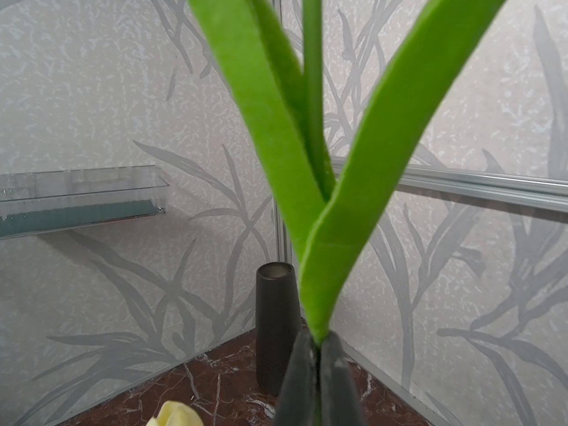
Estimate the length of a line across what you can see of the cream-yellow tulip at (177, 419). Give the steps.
Physical size ≈ 2.5 cm
Edge pixels: (150, 419), (200, 419)
Size in the image = 200 - 150 = 50 px
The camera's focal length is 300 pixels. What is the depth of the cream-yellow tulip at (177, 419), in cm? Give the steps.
Distance = focal length × physical size / size in the image = 300 × 2.5 / 50 = 15.0 cm
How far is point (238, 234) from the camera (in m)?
0.785
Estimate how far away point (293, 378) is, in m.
0.071
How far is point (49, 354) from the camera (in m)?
0.569
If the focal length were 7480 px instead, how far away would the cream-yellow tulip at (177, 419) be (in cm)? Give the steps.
Distance = focal length × physical size / size in the image = 7480 × 2.5 / 50 = 374.0 cm
